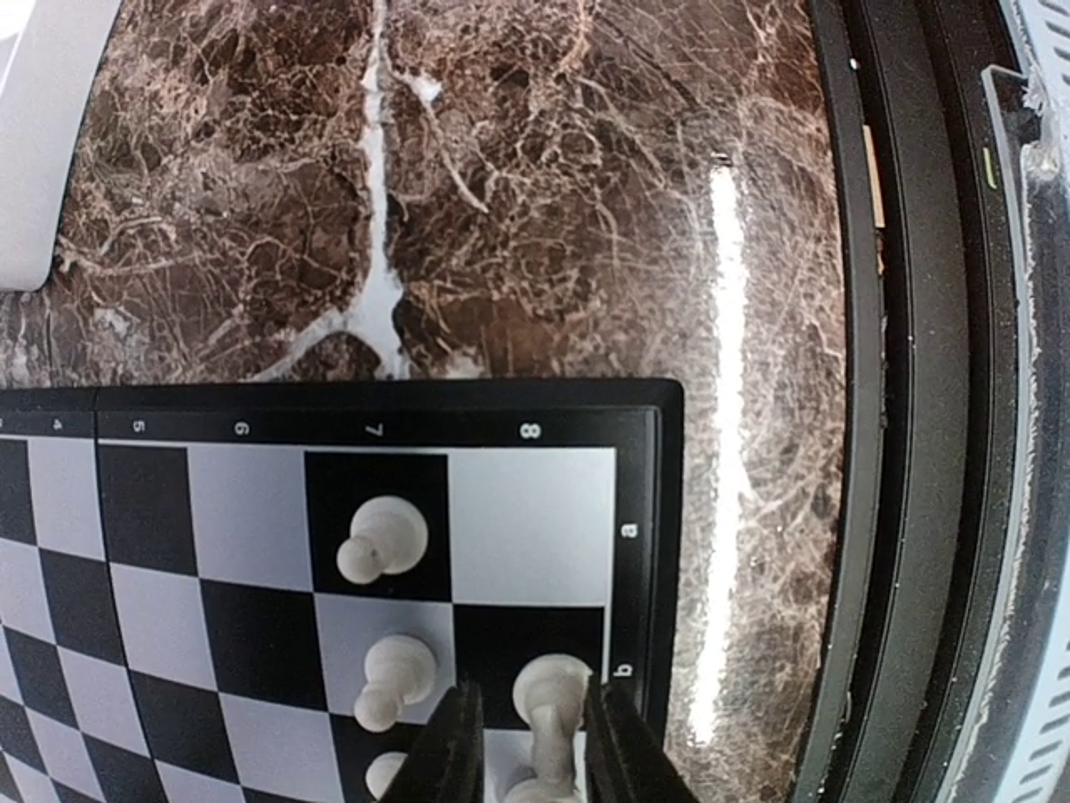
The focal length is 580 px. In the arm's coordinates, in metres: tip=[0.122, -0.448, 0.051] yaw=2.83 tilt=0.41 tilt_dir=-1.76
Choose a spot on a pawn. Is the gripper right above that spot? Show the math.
Pawn: pixel (398, 661)
Spot straight below the gripper: (538, 664)
Offset right in the picture ~ -0.028 m
Offset up in the picture ~ 0.002 m
Picture right, in the arm's axes = (cos(yaw), sin(yaw)) = (cos(2.83), sin(2.83)) = (-0.952, 0.307)
Picture up, in the arm's axes = (-sin(yaw), cos(yaw)) = (-0.307, -0.952)
Move = offset right * picture right + offset up * picture up = -0.028 * (-0.952, 0.307) + 0.002 * (-0.307, -0.952) = (0.026, -0.010) m
Target = tip + move = (0.122, -0.448) + (0.026, -0.010) = (0.148, -0.458) m
Length of the move = sqrt(0.026**2 + (-0.010)**2) = 0.028 m
Lined up (within 0.02 m)? 0.028 >= 0.02, so no
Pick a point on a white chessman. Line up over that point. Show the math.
White chessman: pixel (388, 527)
Spot straight below the gripper: (538, 664)
Offset right in the picture ~ -0.028 m
Offset up in the picture ~ 0.031 m
Picture right, in the arm's axes = (cos(yaw), sin(yaw)) = (cos(2.83), sin(2.83)) = (-0.952, 0.307)
Picture up, in the arm's axes = (-sin(yaw), cos(yaw)) = (-0.307, -0.952)
Move = offset right * picture right + offset up * picture up = -0.028 * (-0.952, 0.307) + 0.031 * (-0.307, -0.952) = (0.017, -0.038) m
Target = tip + move = (0.122, -0.448) + (0.017, -0.038) = (0.139, -0.486) m
Length of the move = sqrt(0.017**2 + (-0.038)**2) = 0.042 m
Lined up before moving (within 0.02 m)? 0.042 >= 0.02, so no
